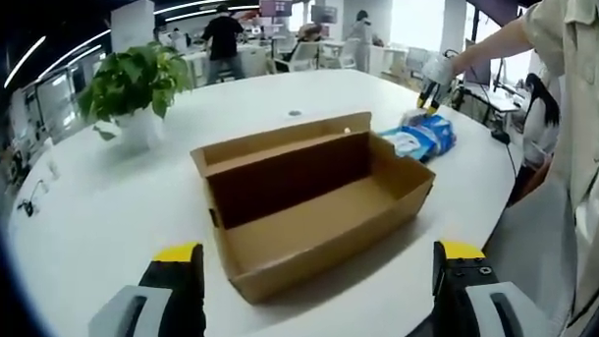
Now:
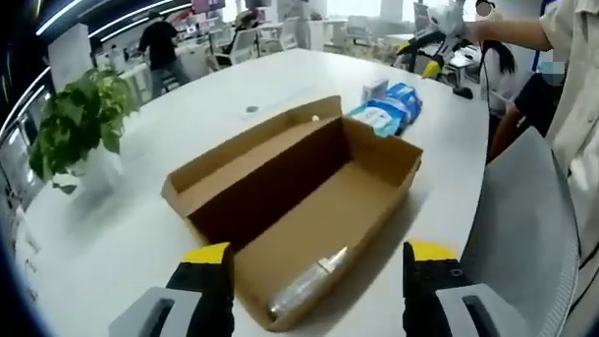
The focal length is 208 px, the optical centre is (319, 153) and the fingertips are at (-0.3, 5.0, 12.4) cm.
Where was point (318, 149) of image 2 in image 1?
[341, 156]
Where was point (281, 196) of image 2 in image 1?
[295, 189]
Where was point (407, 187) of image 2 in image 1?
[415, 209]
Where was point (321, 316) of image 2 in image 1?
[299, 300]
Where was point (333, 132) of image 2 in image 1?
[358, 144]
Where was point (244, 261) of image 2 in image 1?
[239, 234]
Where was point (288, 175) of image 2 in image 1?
[306, 170]
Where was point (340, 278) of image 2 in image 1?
[325, 268]
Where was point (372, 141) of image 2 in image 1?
[390, 159]
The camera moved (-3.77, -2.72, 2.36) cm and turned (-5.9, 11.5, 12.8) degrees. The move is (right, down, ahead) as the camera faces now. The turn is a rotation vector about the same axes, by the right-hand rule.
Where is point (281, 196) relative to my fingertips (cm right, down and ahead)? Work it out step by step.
Match in image 1: (295, 189)
Lens distortion: too large to triangulate
Estimated depth ≈ 30.6 cm
Right of the camera ≈ -5.7 cm
Down from the camera ≈ 6.5 cm
Offset = (right, down, depth) - fingertips = (-5.7, 6.5, 30.6) - (-0.3, 5.0, 12.4) = (-5.4, 1.5, 18.2) cm
If I closed now, would that point be between the fingertips? no
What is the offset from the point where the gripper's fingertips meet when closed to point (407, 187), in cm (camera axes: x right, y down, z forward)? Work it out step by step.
Match in image 1: (415, 209)
Lens distortion: too large to triangulate
Estimated depth ≈ 27.5 cm
Right of the camera ≈ 12.5 cm
Down from the camera ≈ 4.7 cm
Offset = (right, down, depth) - fingertips = (12.5, 4.7, 27.5) - (-0.3, 5.0, 12.4) = (12.8, -0.3, 15.1) cm
If I closed now, would that point be between the fingertips? no
